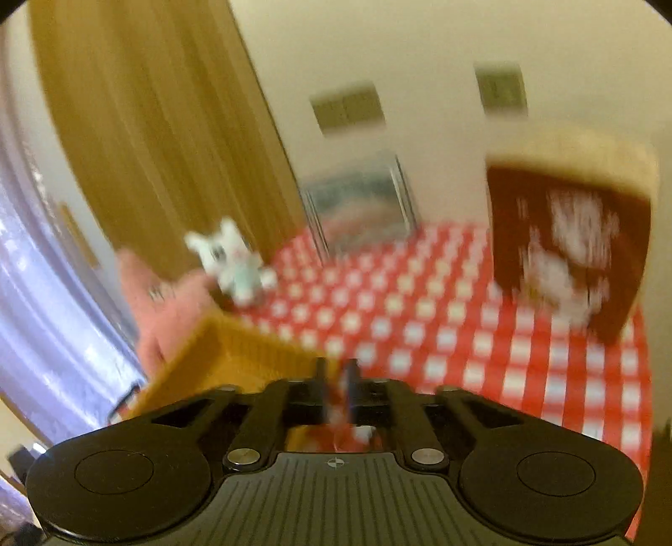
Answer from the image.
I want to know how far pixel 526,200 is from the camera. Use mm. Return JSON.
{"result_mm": 328}
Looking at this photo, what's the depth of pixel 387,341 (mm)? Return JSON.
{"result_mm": 455}
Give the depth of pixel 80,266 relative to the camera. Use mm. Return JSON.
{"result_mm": 976}
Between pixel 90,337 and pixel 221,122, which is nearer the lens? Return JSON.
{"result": "pixel 221,122"}
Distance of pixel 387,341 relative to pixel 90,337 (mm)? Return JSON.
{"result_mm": 1296}
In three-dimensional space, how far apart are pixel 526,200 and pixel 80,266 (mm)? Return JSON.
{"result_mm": 1441}
